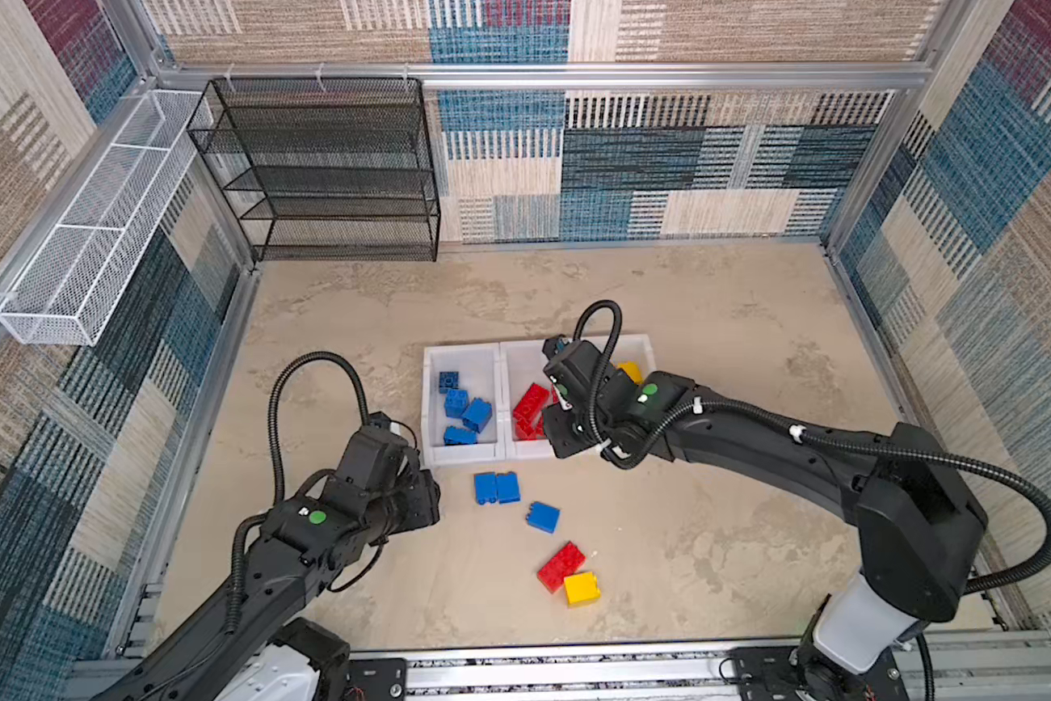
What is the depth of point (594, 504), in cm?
89.4
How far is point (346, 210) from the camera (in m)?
1.185
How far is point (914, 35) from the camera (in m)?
0.940
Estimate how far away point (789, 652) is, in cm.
77.1
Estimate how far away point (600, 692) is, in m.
0.759
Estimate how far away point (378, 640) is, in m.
0.794
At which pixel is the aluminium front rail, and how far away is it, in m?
(1008, 690), 0.755 m
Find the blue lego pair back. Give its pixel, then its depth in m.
(498, 489), 0.897 m
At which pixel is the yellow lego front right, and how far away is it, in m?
(582, 587), 0.806 m
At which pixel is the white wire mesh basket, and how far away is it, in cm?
(81, 270), 73.8 cm
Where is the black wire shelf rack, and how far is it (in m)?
(313, 168), 1.114 m
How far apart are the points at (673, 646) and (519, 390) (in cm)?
41.3
